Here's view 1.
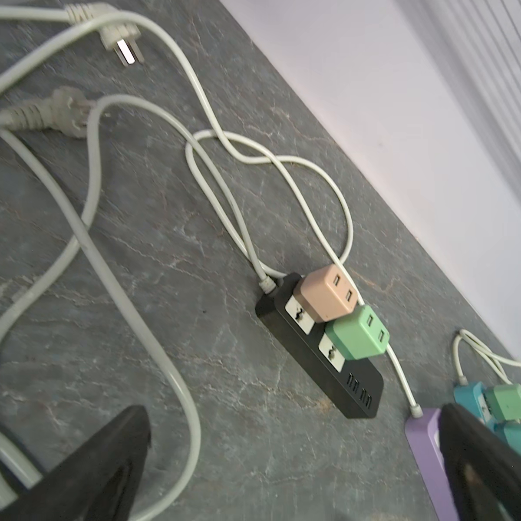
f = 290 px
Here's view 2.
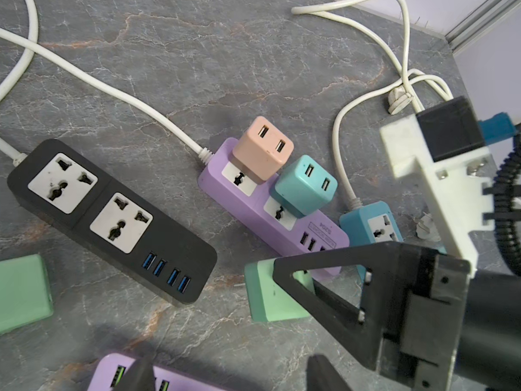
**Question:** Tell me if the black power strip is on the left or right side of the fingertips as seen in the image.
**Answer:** Left.

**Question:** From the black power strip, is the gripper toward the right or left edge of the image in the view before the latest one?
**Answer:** Left.

